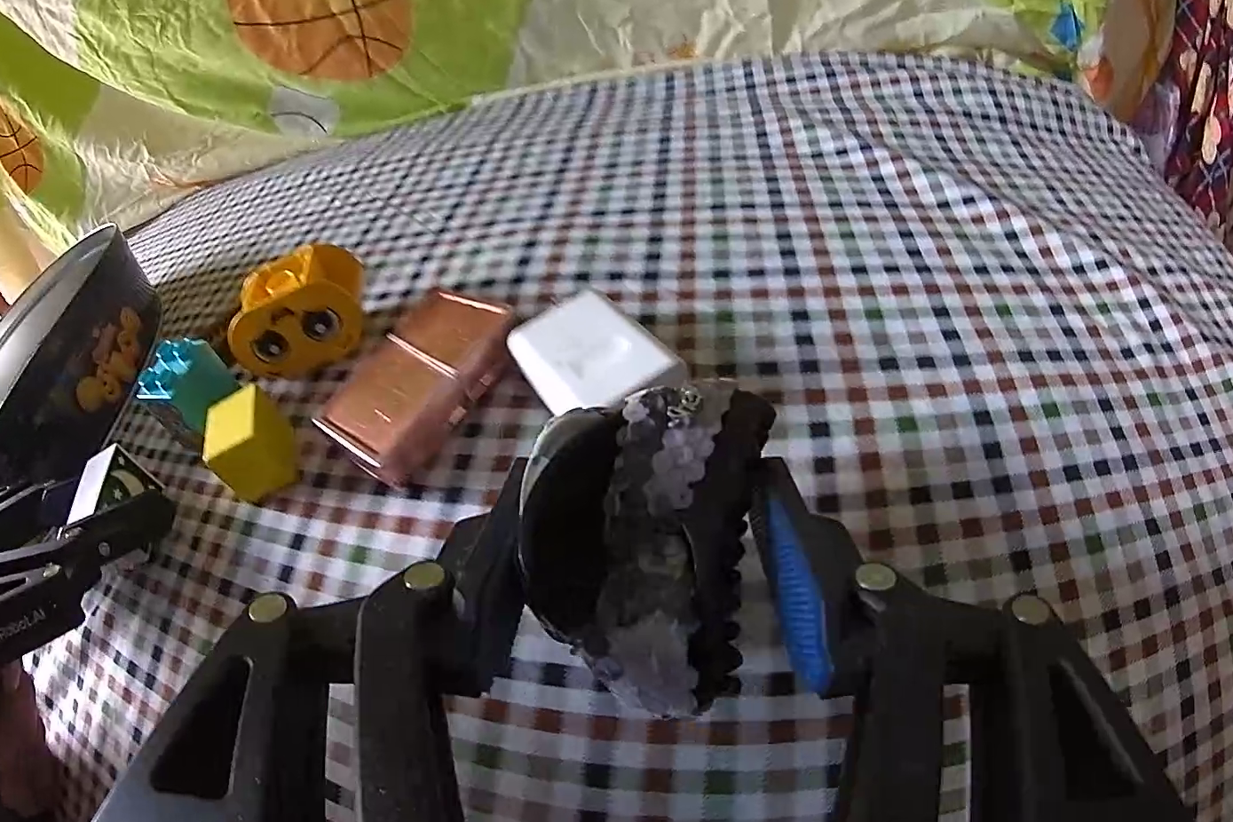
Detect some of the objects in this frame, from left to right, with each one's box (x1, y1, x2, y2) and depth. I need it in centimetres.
yellow toy block: [203, 383, 297, 502], 14.2 cm
yellow toy block: [228, 243, 364, 379], 18.1 cm
copper rectangular case: [314, 289, 515, 487], 15.8 cm
white square box: [508, 289, 687, 415], 16.2 cm

